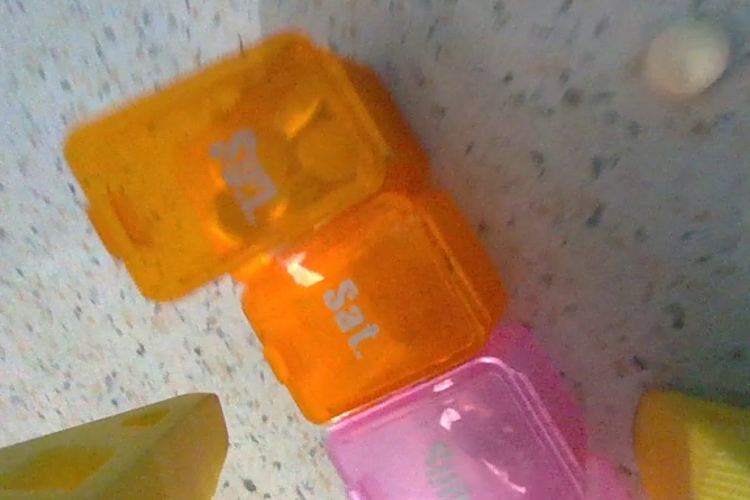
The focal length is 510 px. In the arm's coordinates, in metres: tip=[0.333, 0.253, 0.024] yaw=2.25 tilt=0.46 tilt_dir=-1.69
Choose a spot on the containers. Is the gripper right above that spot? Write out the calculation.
Containers: pixel (366, 302)
Spot straight below the gripper: (427, 418)
Error right in the image ~ -0.006 m
Error up in the image ~ 0.024 m
Image right, in the arm's axes = (cos(yaw), sin(yaw)) = (cos(2.25), sin(2.25)) = (-0.628, 0.778)
Image up, in the arm's axes = (-sin(yaw), cos(yaw)) = (-0.778, -0.628)
Move = error right * image right + error up * image up = -0.006 * (-0.628, 0.778) + 0.024 * (-0.778, -0.628) = (-0.015, -0.020) m
Target = tip + move = (0.333, 0.253) + (-0.015, -0.020) = (0.318, 0.233) m
Distance to move = sqrt((-0.015)**2 + (-0.020)**2) = 0.025 m
Lined up (within 0.02 m)? 0.025 >= 0.02, so no
